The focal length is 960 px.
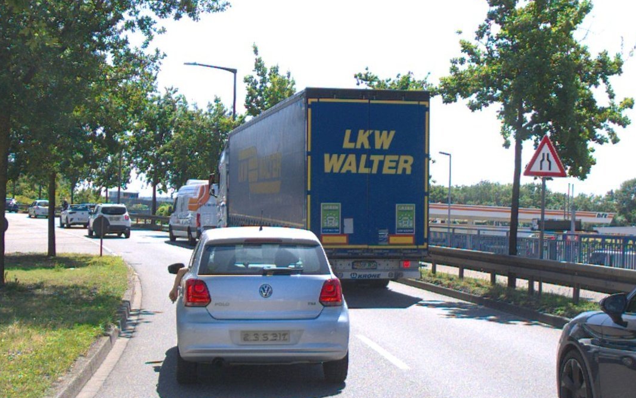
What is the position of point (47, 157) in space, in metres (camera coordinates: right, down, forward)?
(-5.66, -0.82, 20.04)

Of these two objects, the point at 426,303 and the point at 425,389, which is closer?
the point at 425,389

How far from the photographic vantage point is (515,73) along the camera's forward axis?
20245 millimetres

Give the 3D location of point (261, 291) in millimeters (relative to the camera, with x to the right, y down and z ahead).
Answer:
(-509, 800, 8689)

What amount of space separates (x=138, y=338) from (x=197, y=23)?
8224 millimetres

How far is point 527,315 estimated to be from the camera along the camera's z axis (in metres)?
16.1

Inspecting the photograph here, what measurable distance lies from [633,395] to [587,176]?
1537 centimetres

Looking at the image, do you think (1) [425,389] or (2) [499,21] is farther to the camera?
(2) [499,21]

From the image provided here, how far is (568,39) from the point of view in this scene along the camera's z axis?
18512mm

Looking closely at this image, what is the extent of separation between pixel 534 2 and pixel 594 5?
1159mm

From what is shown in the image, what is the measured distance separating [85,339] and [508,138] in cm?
1335

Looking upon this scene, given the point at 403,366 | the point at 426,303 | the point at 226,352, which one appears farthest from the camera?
the point at 426,303

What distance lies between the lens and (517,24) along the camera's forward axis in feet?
59.9

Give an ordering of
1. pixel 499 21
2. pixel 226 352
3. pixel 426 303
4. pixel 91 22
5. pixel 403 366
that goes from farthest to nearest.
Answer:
pixel 499 21 → pixel 426 303 → pixel 91 22 → pixel 403 366 → pixel 226 352

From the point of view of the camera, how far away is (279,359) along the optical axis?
8641mm

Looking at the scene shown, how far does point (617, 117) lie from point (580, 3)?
2481 millimetres

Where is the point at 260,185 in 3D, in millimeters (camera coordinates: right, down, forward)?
(-1540, -337, 25510)

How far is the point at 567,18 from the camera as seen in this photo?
18079mm

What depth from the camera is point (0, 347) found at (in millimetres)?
10265

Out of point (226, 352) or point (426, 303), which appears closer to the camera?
point (226, 352)

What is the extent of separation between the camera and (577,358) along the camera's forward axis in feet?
23.7

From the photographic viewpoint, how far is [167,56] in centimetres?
2043

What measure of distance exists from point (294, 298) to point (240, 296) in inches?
19.3
